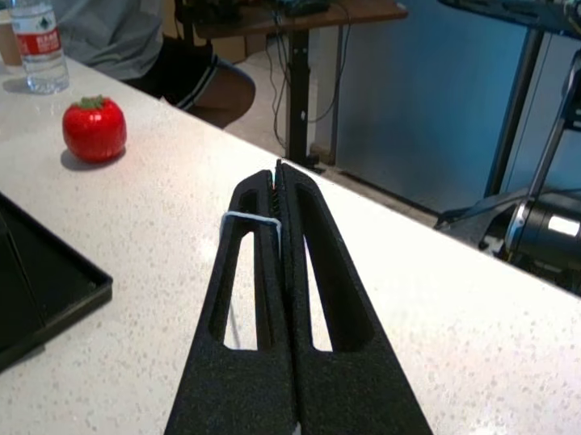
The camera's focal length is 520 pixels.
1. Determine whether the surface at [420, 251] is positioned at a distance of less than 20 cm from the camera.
no
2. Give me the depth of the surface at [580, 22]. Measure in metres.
Estimated at 1.017 m.
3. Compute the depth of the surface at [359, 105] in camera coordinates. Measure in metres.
I'd estimate 1.849 m.
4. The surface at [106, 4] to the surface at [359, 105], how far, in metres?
Best guess: 0.969 m.
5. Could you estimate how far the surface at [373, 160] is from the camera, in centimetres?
191.9 cm.
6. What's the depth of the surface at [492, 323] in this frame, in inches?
Somewhere near 16.1 in.
